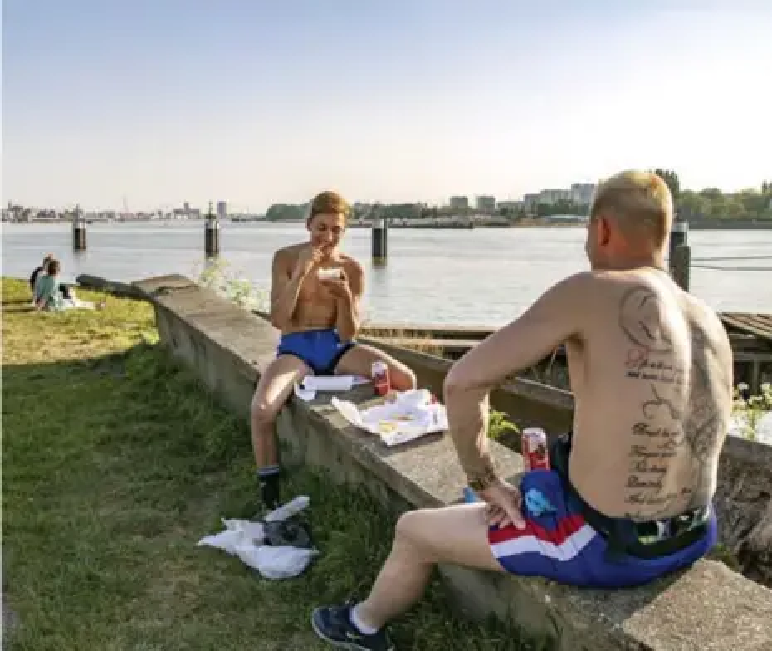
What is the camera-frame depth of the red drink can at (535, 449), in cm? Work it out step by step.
Edge pixels: (532, 427), (537, 470)
True size across the view ≈ 14.9 cm
Size in the image = √((537 − 532)² + (470 − 427)²) = 43 px
Focal length ≈ 890 px
Distance = focal length × true size / size in the image = 890 × 14.9 / 43 = 308.4 cm
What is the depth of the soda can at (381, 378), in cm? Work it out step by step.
Edge pixels: (379, 361), (383, 396)
True size across the view ≈ 19.4 cm
Size in the image = √((383 − 379)² + (396 − 361)²) = 35 px
Distance = focal length × true size / size in the image = 890 × 19.4 / 35 = 493.3 cm
